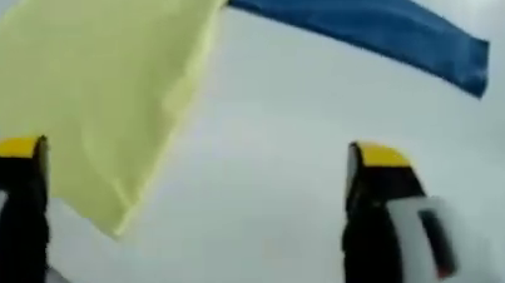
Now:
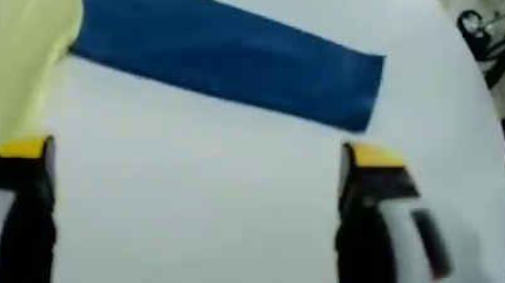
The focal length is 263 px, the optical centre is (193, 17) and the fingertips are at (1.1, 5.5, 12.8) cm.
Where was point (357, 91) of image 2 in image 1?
[473, 65]
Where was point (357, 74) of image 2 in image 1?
[472, 51]
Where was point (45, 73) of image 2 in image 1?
[211, 19]
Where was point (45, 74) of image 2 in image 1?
[211, 20]
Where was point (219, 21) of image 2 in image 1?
out of view
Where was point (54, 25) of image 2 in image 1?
out of view
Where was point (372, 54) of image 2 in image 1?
[479, 38]
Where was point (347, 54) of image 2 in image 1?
[463, 34]
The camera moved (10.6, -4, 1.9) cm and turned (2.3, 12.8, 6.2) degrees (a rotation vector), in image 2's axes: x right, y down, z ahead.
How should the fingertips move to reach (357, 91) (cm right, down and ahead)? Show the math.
In image 1: (473, 65)
Lens distortion: too large to triangulate
Estimated depth: about 18.3 cm
Right of the camera: about 13.6 cm
Down from the camera: about 6.2 cm
Offset = (right, down, depth) - fingertips = (13.6, 6.2, 18.3) - (1.1, 5.5, 12.8) = (12.5, 0.7, 5.5) cm
Would closing now pinch that exact spot? no
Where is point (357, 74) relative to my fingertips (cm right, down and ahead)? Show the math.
In image 1: (472, 51)
Lens distortion: too large to triangulate
Estimated depth: about 19.5 cm
Right of the camera: about 14.3 cm
Down from the camera: about 5.0 cm
Offset = (right, down, depth) - fingertips = (14.3, 5.0, 19.5) - (1.1, 5.5, 12.8) = (13.2, -0.5, 6.7) cm
Would closing now pinch that exact spot? no
